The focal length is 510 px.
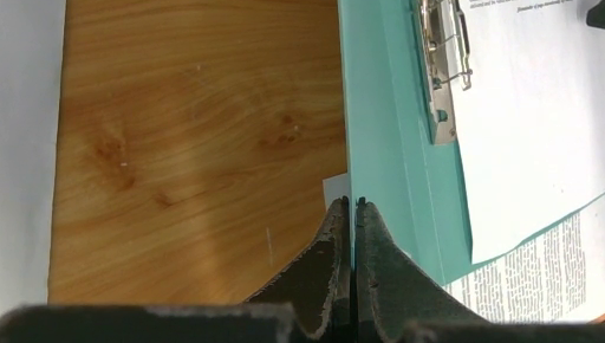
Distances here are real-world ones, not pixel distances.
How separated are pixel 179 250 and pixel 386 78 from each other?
0.153 meters

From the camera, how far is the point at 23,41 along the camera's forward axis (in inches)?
8.93

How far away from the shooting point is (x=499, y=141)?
1.196 ft

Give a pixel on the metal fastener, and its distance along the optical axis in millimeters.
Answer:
(441, 63), 318 millimeters

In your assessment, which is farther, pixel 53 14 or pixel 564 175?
pixel 564 175

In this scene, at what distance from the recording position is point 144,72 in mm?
251

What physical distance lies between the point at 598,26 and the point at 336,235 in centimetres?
35.7

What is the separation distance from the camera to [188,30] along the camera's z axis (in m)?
0.256

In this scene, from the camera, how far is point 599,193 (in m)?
0.437

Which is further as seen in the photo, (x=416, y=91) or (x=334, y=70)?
(x=416, y=91)

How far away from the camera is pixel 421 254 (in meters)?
0.343

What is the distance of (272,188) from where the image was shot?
0.956 feet

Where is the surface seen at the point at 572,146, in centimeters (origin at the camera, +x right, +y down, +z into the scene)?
(22.7, -2.1, 40.7)

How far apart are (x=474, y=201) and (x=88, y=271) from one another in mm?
251

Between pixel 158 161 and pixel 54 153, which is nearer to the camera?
pixel 54 153

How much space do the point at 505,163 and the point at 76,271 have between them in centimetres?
28.9

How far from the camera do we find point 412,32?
0.310 meters

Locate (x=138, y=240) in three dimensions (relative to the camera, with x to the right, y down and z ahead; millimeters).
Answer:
(-80, 34, 263)
